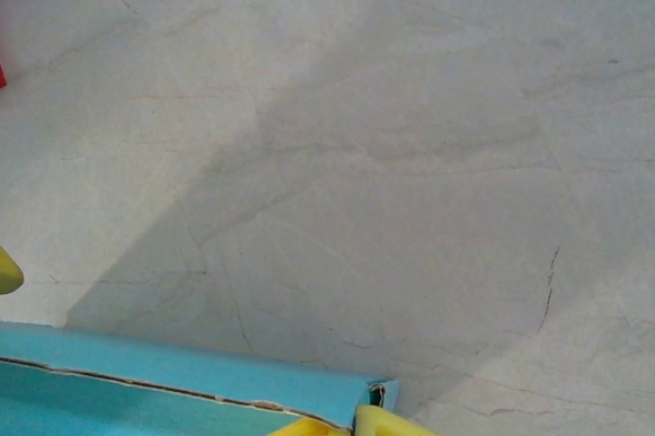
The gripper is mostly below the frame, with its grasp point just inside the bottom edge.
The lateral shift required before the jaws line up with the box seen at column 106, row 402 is 5.8cm to the left.
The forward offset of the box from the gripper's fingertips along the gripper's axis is 1.1cm.
